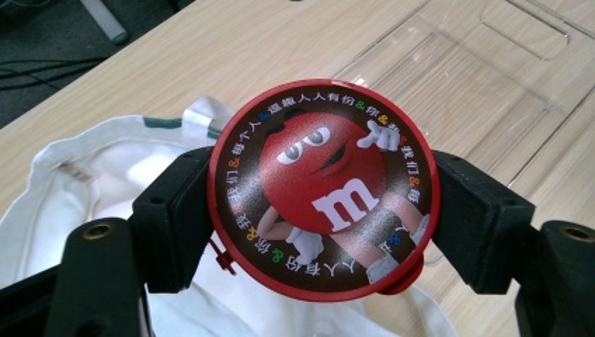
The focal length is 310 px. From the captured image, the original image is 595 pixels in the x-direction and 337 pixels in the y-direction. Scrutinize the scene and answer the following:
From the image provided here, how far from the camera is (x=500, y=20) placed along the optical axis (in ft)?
1.218

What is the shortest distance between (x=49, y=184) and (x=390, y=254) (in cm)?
28.2

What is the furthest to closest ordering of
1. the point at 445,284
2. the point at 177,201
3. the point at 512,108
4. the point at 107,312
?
the point at 512,108 > the point at 445,284 > the point at 177,201 > the point at 107,312

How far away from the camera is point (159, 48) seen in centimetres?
38.7

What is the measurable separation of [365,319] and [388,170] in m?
0.134

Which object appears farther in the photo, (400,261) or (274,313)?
(274,313)

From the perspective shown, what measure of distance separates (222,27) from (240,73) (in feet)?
0.262

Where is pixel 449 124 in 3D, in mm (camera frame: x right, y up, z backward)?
(163, 48, -325)

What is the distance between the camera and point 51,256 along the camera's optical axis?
0.796 feet

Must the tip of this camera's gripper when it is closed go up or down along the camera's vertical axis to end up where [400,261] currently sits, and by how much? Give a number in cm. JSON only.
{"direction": "down", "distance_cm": 2.3}

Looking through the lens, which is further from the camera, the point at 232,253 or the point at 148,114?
the point at 148,114

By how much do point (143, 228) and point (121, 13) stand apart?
1587mm

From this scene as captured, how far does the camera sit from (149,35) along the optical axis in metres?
0.397

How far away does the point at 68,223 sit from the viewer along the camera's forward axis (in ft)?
0.838

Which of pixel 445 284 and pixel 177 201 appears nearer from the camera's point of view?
pixel 177 201

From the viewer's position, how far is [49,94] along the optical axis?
116.7 centimetres

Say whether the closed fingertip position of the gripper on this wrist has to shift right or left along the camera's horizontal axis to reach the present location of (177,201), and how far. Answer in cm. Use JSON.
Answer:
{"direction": "left", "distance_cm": 3.8}

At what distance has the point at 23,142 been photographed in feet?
1.142

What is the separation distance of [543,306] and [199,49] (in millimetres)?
404

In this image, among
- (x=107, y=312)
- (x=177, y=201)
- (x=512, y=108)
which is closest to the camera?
(x=107, y=312)

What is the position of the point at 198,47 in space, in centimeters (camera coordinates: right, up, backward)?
(-12.5, 15.4, -38.4)

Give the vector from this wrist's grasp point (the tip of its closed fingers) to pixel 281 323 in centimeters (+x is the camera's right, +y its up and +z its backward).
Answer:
(-2.3, -12.1, -12.9)

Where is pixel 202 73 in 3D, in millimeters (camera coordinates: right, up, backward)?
(-115, 115, -368)

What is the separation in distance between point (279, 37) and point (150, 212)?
1.175 feet

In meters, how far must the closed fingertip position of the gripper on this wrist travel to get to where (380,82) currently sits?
0.272

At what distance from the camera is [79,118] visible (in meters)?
0.356

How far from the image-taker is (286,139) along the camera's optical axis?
91 millimetres
